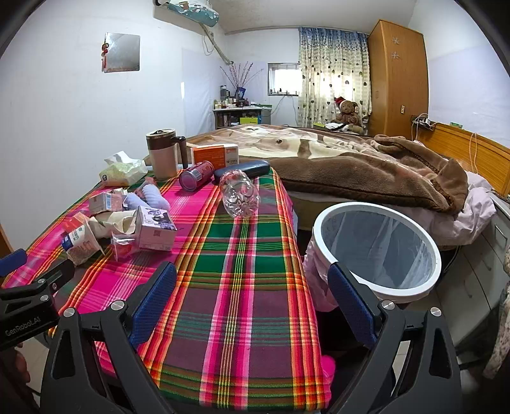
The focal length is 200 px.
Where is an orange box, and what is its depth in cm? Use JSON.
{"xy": [222, 155], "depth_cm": 52.3}
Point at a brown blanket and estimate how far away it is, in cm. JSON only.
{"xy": [383, 170], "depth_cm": 63.4}
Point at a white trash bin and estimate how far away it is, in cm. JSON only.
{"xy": [390, 255], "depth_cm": 34.0}
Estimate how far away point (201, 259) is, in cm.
24.8
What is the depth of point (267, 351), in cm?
14.2
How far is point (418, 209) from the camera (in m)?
0.509
